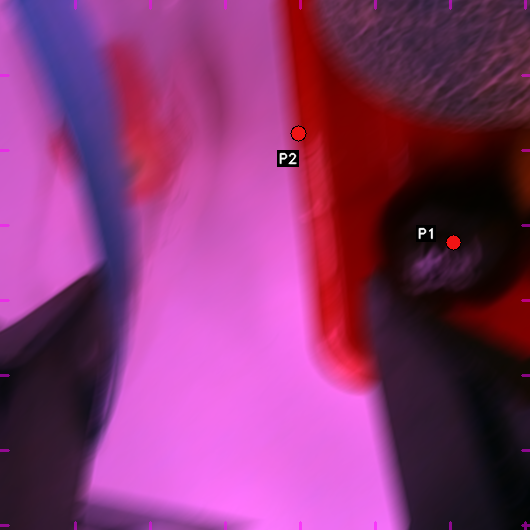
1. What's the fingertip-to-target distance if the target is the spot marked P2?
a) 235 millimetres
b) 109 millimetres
b
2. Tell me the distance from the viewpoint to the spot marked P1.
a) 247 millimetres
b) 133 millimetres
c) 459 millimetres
a
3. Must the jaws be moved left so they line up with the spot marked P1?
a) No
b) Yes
a
